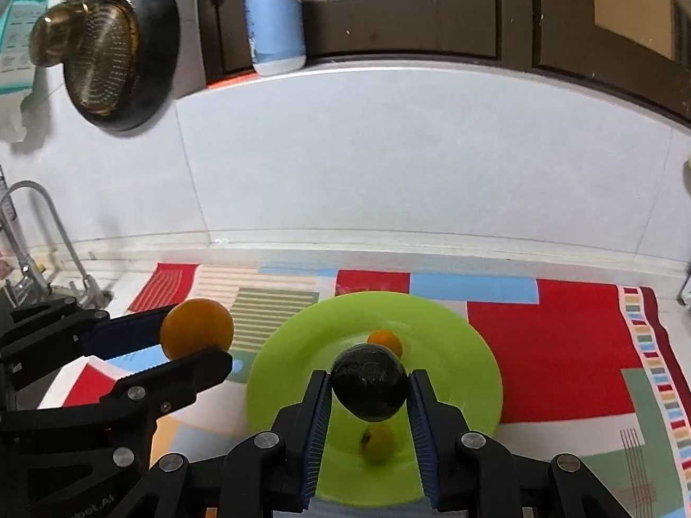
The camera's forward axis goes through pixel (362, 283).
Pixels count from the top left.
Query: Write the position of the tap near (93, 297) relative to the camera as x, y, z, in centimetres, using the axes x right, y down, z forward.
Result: (-44.0, 0.8, 37.9)
